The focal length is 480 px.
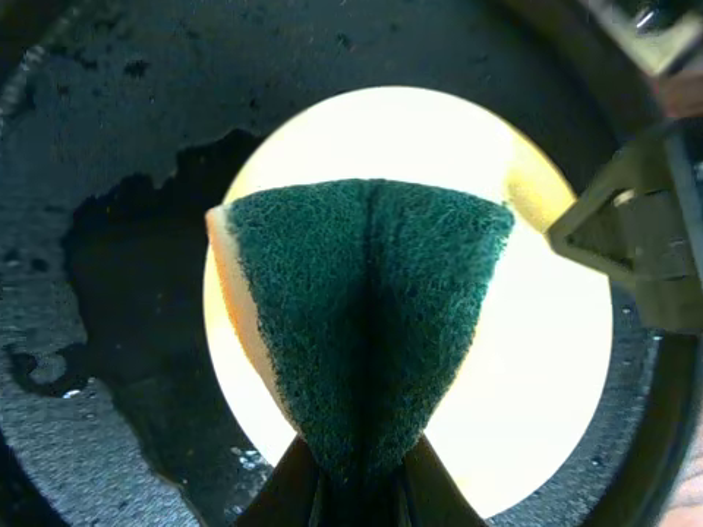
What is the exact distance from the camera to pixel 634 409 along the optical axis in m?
0.24

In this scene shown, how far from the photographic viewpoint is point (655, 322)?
0.500 feet

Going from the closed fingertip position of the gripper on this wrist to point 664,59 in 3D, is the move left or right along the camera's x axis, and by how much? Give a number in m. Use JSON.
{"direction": "right", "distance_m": 0.108}

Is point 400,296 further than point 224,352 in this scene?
No

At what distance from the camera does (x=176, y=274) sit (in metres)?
0.19

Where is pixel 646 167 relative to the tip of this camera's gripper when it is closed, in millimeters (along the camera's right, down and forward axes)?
(90, -64, 49)

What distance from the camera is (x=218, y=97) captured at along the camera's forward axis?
0.21 meters

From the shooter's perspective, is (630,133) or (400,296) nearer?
(400,296)

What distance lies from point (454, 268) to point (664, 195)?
0.319 feet

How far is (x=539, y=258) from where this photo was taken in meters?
0.24

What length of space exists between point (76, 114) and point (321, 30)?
11.9cm

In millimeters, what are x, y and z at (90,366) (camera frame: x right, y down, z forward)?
(-98, 39, 178)

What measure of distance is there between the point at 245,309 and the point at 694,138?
141mm

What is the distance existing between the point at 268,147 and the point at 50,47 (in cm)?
9.7

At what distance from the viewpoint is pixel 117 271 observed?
18.7 centimetres

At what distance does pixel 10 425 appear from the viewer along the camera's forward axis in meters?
0.17

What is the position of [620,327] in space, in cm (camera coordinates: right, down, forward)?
(14.3, 3.4, 24.9)

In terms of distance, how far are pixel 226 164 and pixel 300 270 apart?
14.1 cm

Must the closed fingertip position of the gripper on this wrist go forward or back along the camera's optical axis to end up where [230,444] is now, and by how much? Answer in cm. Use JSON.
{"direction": "forward", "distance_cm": 9.1}

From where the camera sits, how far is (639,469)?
0.23 meters

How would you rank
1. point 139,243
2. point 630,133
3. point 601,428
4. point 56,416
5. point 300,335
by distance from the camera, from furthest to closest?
point 630,133 → point 601,428 → point 139,243 → point 56,416 → point 300,335

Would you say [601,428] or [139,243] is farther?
[601,428]

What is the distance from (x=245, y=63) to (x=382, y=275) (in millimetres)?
175

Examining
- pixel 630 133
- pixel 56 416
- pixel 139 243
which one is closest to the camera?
pixel 56 416

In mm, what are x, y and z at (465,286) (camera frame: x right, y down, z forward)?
(20, 4, 81)

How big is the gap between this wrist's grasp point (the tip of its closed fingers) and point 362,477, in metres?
0.02

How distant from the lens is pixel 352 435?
73mm
